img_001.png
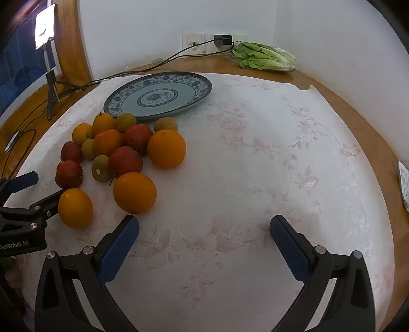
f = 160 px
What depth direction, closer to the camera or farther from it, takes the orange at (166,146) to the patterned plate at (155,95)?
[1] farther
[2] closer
[1] farther
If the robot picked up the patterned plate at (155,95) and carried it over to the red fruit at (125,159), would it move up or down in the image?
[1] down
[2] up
[1] down
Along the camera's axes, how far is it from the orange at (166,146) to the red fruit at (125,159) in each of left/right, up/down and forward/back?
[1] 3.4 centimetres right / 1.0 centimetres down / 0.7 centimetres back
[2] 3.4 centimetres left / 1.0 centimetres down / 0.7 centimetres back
[2] 3.4 centimetres left / 1.0 centimetres down / 0.7 centimetres back
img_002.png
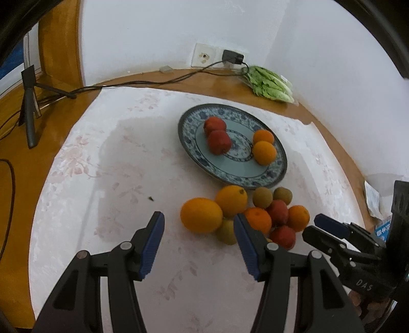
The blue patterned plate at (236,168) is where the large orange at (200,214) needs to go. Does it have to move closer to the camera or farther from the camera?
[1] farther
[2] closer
[1] farther
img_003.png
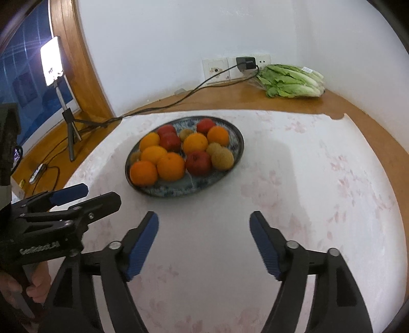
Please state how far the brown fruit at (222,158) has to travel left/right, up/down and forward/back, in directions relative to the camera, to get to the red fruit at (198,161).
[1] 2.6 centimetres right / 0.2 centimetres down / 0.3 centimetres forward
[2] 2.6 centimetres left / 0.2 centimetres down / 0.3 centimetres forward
[2] 2.6 centimetres left / 0.2 centimetres down / 0.3 centimetres forward
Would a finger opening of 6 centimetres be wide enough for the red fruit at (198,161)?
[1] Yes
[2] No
[1] Yes
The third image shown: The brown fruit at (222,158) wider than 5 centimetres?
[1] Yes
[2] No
[2] No
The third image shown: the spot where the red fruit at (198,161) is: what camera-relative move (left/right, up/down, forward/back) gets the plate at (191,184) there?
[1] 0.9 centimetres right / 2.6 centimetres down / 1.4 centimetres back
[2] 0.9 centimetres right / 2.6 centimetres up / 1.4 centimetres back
[2] 0.9 centimetres right / 2.6 centimetres up / 1.4 centimetres back
